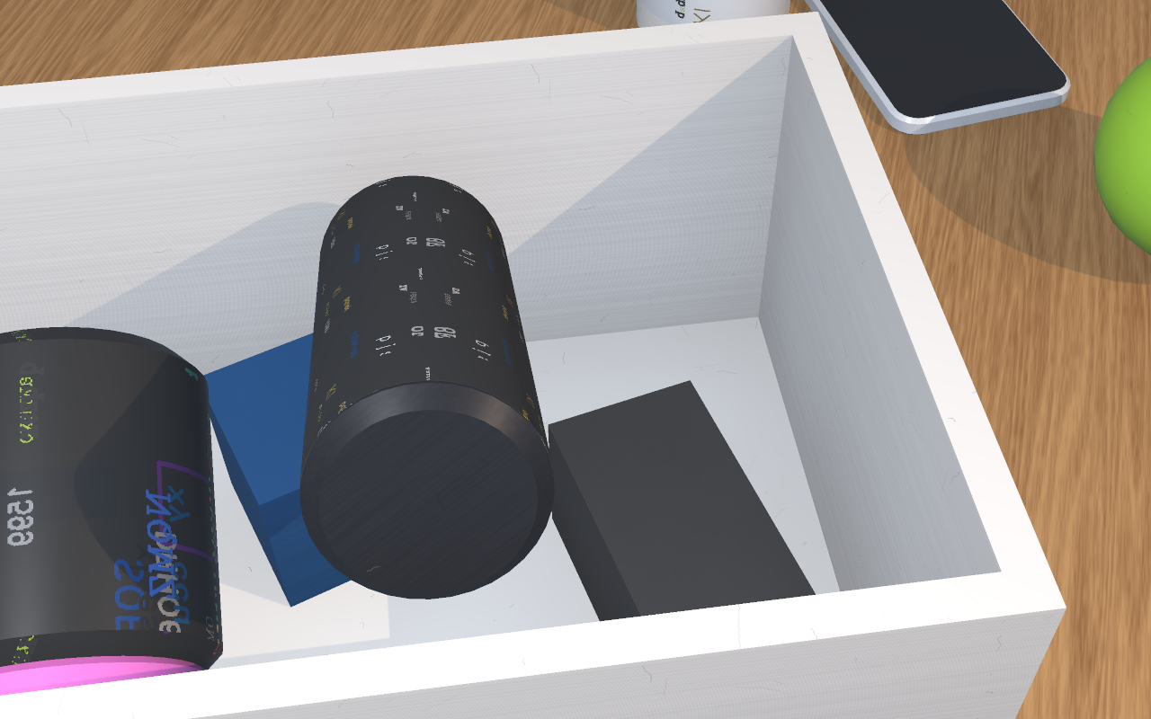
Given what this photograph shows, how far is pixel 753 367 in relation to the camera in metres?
0.476

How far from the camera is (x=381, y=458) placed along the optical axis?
0.288 meters

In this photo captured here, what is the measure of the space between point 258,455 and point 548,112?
0.127 meters

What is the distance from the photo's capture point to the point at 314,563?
0.408 metres

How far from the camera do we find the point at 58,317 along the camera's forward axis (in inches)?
17.61

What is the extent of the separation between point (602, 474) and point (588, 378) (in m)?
0.087

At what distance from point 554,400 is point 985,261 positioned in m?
0.167

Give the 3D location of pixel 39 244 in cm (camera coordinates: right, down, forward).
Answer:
(-15.9, -3.4, 42.4)

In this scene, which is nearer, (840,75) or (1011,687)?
(1011,687)

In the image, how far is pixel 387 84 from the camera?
0.397 metres

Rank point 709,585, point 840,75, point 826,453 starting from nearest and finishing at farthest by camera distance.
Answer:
1. point 709,585
2. point 840,75
3. point 826,453

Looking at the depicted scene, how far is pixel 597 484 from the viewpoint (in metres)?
0.388

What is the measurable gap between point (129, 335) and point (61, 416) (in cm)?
3.2

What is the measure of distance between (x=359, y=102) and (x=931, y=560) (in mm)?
199

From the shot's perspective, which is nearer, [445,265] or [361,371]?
[361,371]

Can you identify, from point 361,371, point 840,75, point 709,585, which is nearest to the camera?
point 361,371

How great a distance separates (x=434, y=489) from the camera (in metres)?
0.293

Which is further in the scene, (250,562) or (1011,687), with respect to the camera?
(250,562)

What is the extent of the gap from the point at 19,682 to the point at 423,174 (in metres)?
0.181

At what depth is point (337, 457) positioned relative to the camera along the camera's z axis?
0.941 feet

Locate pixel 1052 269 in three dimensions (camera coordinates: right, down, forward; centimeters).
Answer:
(17.0, -3.2, 50.8)

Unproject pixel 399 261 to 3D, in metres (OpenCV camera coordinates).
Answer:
(-0.042, -0.023, 0.342)

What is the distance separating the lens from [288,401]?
40.2 cm
